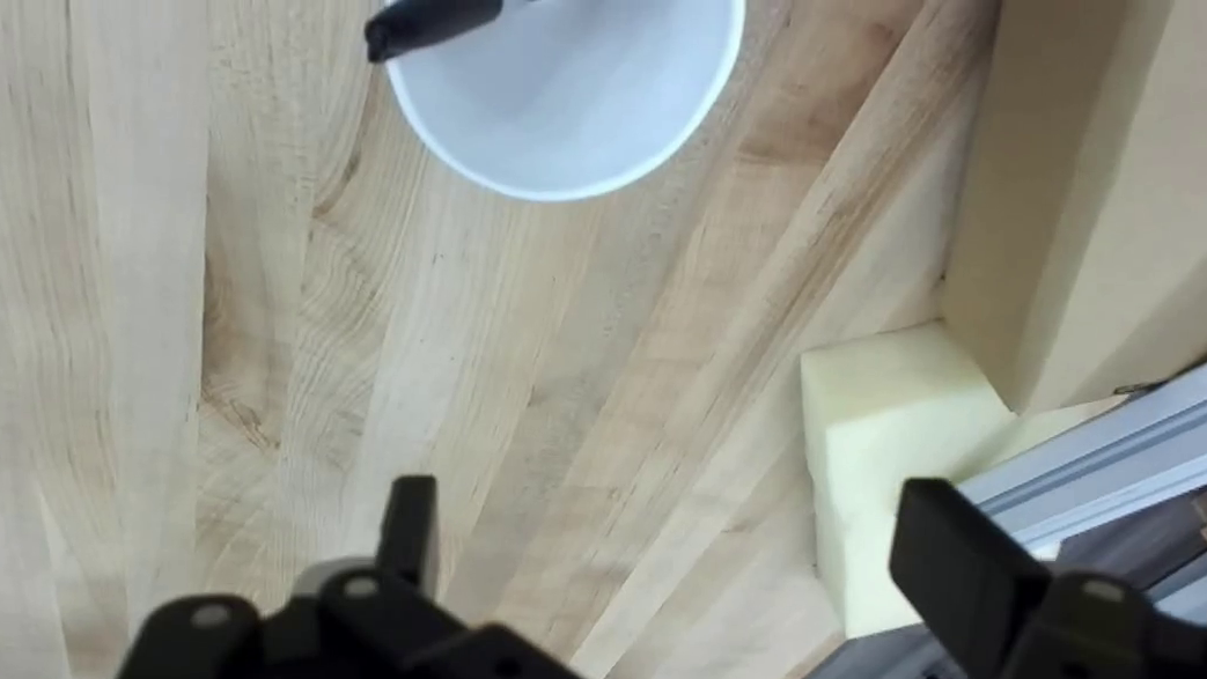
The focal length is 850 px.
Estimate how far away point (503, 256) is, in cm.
39.4
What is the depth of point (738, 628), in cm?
71.6
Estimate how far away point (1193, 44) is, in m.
0.25
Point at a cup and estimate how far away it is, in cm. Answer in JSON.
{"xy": [558, 100], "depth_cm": 27.4}
